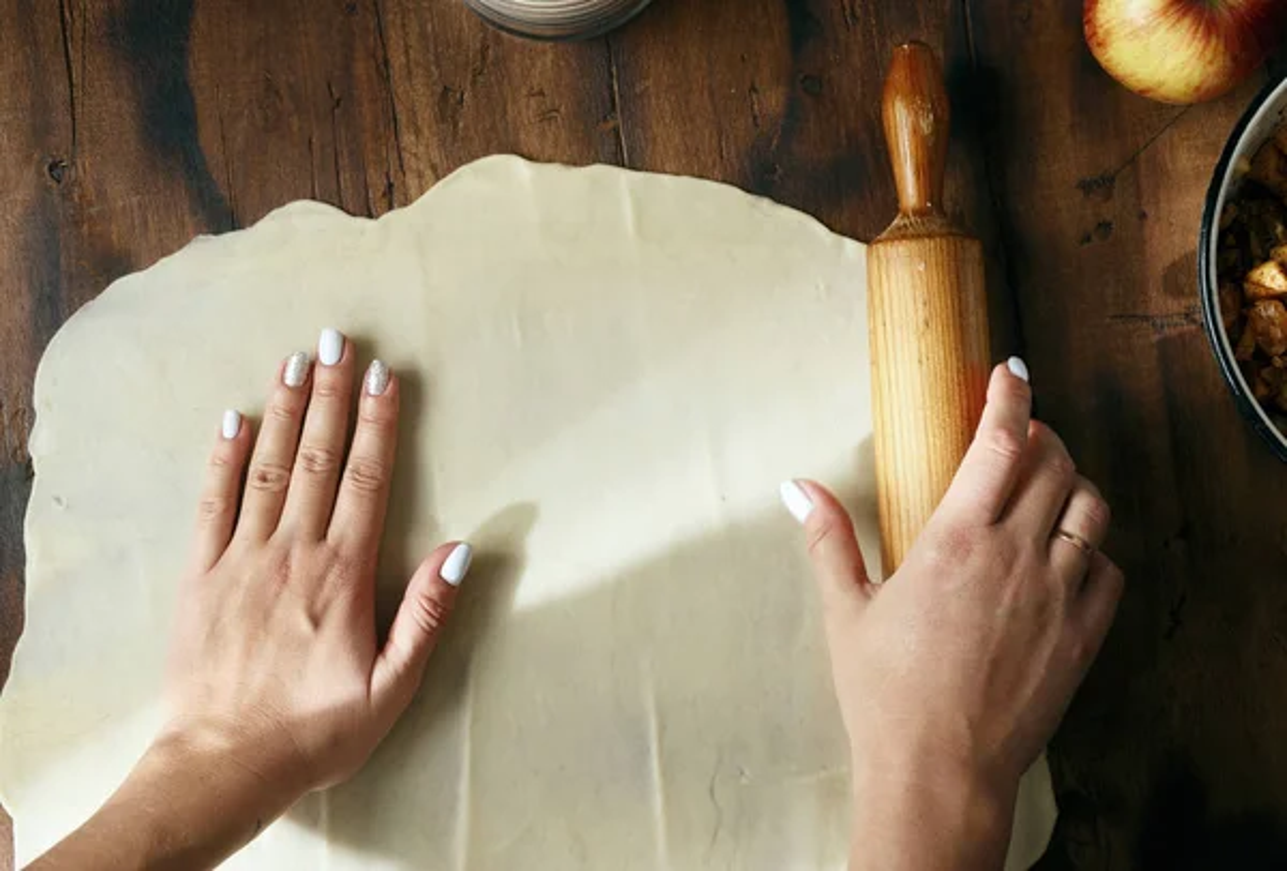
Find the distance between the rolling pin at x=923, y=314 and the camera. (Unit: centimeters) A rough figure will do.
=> 72 centimeters
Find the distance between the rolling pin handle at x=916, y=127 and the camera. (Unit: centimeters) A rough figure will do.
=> 73 centimeters
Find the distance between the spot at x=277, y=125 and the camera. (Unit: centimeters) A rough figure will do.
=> 80 centimeters
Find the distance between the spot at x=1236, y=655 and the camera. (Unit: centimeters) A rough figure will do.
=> 77 centimeters
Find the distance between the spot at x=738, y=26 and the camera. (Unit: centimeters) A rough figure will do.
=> 80 centimeters
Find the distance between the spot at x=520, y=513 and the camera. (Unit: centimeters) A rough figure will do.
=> 77 centimeters
